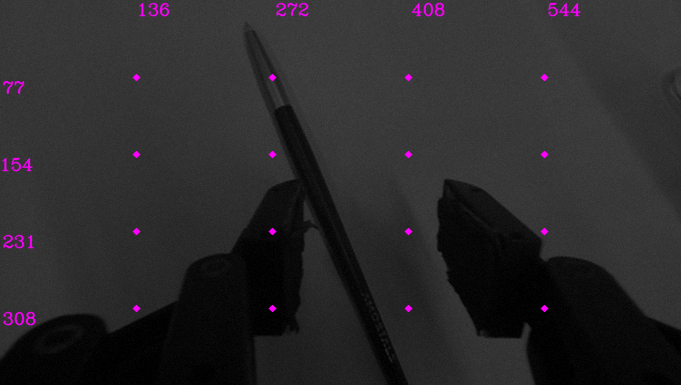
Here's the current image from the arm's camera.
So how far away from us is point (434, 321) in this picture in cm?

12.2 centimetres

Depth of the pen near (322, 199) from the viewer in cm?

12.6 centimetres

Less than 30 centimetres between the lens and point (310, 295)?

yep

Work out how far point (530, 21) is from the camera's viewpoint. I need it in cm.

14.5 centimetres

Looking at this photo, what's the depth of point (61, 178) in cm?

12.7 centimetres

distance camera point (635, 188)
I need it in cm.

13.2 centimetres

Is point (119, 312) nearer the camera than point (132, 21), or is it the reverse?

point (119, 312)

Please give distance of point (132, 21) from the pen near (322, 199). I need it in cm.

10.6 centimetres

